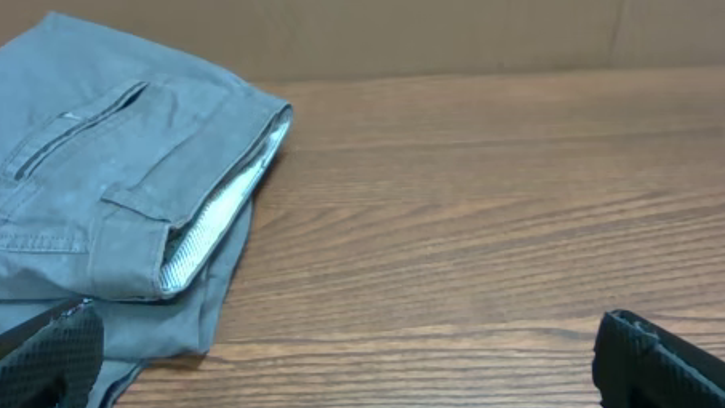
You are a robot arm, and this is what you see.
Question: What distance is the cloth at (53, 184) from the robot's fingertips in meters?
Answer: Approx. 0.273 meters.

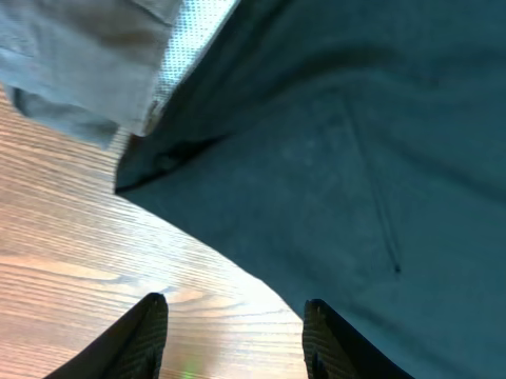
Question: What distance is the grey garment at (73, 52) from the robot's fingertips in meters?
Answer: Approx. 0.100 meters.

